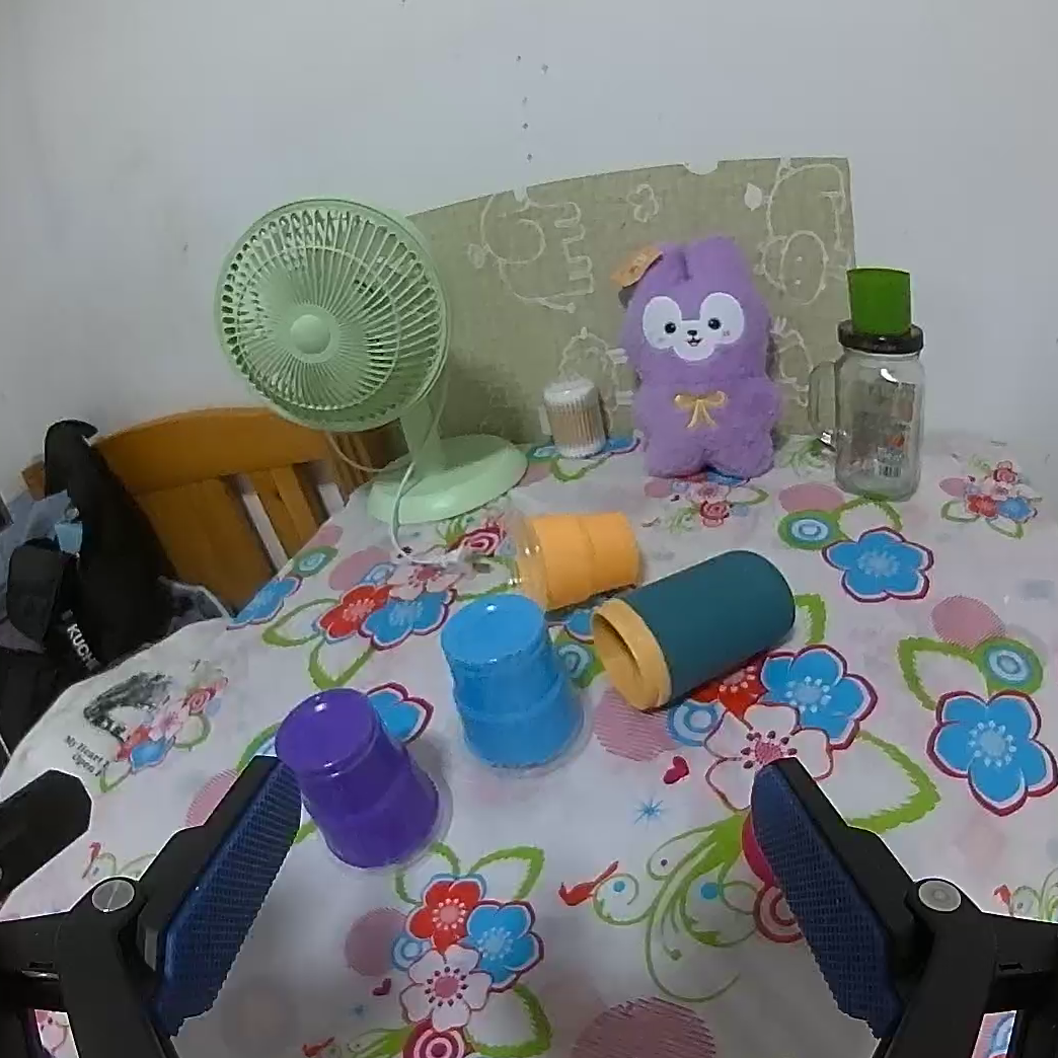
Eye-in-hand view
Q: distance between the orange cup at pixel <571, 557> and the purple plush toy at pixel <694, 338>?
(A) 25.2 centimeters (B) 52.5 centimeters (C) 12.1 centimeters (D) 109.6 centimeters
(A) 25.2 centimeters
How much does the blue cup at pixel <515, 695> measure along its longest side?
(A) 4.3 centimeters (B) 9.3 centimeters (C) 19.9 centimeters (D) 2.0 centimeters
(B) 9.3 centimeters
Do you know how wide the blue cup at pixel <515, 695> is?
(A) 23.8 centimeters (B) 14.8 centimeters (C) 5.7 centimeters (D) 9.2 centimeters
(C) 5.7 centimeters
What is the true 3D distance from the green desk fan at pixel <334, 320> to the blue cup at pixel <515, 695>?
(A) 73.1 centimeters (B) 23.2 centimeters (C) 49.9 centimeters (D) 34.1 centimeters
(D) 34.1 centimeters
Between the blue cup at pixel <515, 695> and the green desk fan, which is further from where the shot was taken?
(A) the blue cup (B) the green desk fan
(B) the green desk fan
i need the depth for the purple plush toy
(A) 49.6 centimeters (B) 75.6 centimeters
(A) 49.6 centimeters
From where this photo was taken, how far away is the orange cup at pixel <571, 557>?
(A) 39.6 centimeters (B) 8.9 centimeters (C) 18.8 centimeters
(A) 39.6 centimeters
